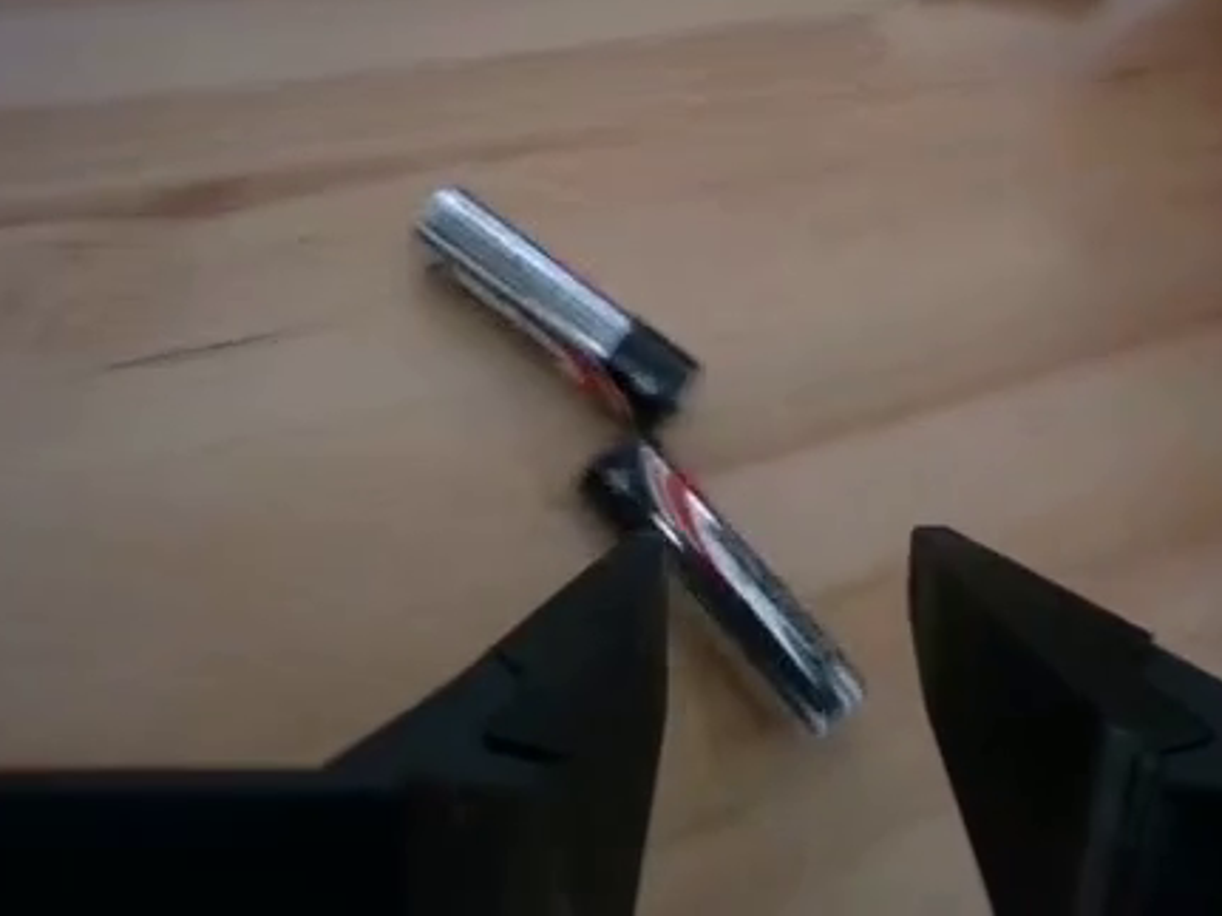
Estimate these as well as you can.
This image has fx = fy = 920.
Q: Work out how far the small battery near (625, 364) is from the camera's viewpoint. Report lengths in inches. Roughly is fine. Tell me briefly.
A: The camera sees the small battery near (625, 364) at a depth of 5 in.
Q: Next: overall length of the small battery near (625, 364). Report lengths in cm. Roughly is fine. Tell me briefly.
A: Physically, the small battery near (625, 364) is about 5 cm in length.
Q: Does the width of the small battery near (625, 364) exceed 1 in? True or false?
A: False
